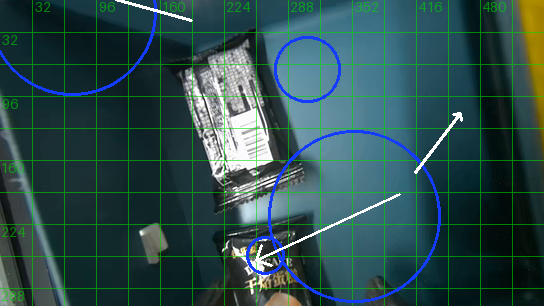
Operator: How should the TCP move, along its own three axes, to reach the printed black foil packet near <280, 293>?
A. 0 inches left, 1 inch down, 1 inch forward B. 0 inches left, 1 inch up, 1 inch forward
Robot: A
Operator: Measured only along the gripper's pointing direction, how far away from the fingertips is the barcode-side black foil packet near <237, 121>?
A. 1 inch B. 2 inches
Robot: B
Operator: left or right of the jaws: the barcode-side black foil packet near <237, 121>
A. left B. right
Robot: A
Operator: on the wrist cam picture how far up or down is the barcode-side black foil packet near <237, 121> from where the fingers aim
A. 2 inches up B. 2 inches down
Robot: A
